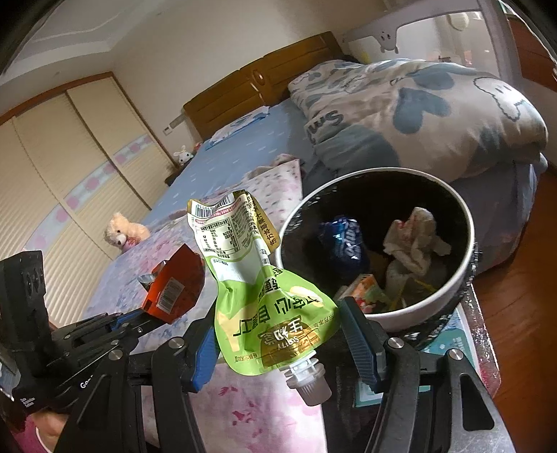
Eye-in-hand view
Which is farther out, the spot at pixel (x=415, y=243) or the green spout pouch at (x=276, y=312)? The spot at pixel (x=415, y=243)
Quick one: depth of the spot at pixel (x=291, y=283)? 10.5cm
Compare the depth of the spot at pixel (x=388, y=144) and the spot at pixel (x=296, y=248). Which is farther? The spot at pixel (x=388, y=144)
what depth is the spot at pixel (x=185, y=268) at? 16.6cm
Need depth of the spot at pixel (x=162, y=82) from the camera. 191.5cm
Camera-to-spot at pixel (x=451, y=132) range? 24.5cm
